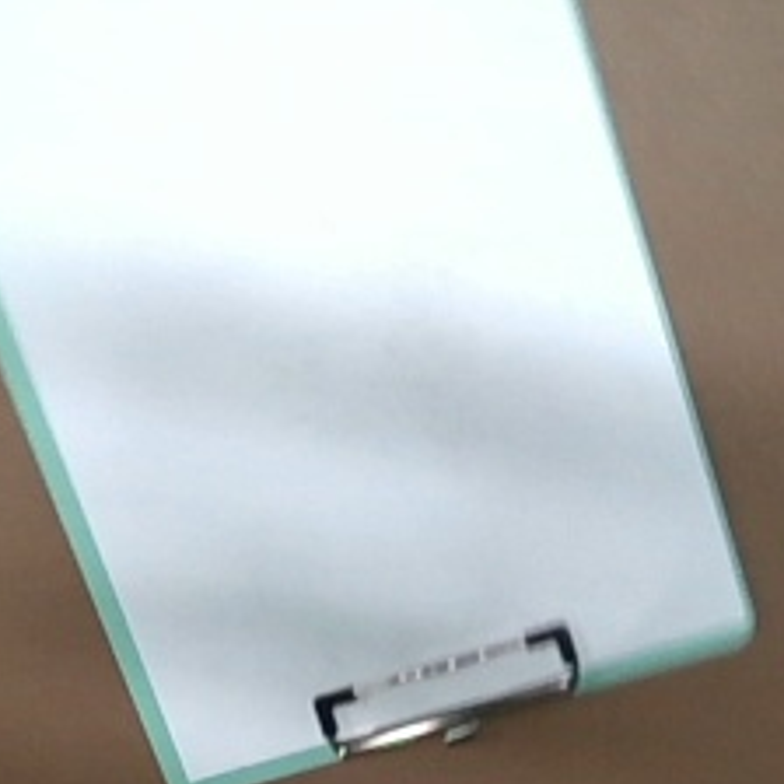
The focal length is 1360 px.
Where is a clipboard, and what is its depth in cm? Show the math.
Location: (253, 113)
Edges: (24, 421), (624, 178)
Apparent span = sqrt((624 - 24)^2 + (421 - 178)^2) = 647 px
Actual span ≈ 22.1 cm
Depth = focal length * actual span / apparent span = 1360 * 22.1 / 647 = 46.5 cm
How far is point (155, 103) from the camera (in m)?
0.450
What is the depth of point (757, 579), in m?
0.472
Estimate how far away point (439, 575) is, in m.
0.480
